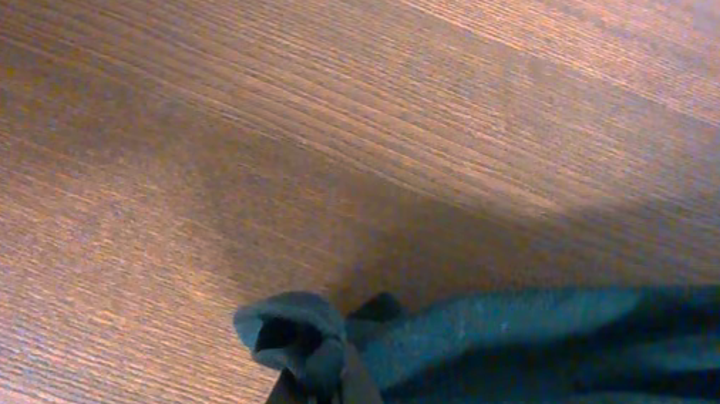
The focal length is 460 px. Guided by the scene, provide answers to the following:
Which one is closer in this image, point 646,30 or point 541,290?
point 541,290

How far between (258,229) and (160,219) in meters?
0.045

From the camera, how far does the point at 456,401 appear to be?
0.702 feet

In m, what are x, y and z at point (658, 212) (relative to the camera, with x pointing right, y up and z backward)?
(0.161, -0.006, -0.260)

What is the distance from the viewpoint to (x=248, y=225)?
21.6cm

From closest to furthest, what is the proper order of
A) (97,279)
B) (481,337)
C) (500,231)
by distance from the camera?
1. (97,279)
2. (481,337)
3. (500,231)

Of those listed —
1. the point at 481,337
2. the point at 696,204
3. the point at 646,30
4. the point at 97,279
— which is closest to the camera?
the point at 97,279

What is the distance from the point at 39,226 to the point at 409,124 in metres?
0.184

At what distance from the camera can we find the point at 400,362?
0.688ft

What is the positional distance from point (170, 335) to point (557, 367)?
7.14 inches

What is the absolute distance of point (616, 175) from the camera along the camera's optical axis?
0.261 metres

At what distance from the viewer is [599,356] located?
0.760ft

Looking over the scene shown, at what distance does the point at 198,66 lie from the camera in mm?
231

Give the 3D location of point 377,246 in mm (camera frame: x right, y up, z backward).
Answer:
(8, -22, -225)

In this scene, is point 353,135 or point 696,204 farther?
point 696,204

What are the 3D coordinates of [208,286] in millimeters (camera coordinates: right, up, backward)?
(-69, -38, -205)

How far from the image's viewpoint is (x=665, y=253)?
25.4 cm

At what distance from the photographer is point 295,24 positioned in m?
0.248

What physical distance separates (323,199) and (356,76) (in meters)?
0.071

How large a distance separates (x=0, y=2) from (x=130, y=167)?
0.112 meters

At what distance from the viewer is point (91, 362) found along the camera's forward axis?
18.8 cm

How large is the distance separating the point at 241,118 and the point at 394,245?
9.9cm

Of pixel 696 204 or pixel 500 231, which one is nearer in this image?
pixel 500 231
